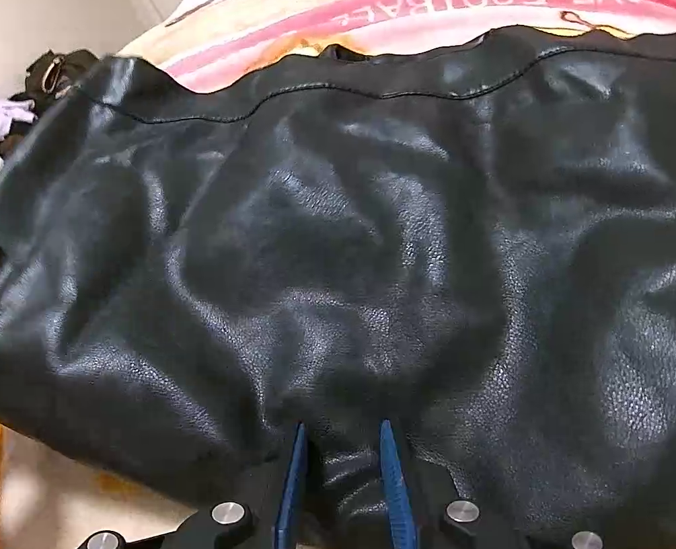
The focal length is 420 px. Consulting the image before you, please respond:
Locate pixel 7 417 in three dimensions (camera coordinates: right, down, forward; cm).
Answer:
(-13.6, 5.2, 12.0)

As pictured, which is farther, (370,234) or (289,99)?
(289,99)

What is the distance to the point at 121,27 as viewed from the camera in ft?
8.013

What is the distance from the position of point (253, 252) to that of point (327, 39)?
0.333 metres

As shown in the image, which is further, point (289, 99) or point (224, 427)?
point (289, 99)

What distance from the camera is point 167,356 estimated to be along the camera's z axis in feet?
0.403

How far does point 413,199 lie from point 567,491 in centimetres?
10.5

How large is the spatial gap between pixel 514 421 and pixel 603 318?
39 mm

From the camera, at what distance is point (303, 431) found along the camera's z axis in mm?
104

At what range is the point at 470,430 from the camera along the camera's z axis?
0.103 metres

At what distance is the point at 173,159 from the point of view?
0.611 feet

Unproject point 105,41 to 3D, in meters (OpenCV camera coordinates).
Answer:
(-1.656, -1.760, 2.302)

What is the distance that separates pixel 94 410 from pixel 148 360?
1.07 inches

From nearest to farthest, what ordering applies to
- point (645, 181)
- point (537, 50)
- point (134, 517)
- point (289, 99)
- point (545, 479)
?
point (545, 479), point (645, 181), point (134, 517), point (537, 50), point (289, 99)

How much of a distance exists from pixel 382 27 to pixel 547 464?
15.93 inches

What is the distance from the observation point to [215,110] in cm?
21.1

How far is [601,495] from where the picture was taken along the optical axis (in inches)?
3.14

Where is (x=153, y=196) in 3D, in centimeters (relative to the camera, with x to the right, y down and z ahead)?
(-8.2, -3.7, 17.0)

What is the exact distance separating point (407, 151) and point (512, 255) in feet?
0.192

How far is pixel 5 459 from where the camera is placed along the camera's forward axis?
0.178 metres

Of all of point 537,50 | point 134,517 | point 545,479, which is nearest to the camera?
point 545,479

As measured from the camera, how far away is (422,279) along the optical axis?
0.416 ft

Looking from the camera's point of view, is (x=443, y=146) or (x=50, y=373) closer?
(x=50, y=373)
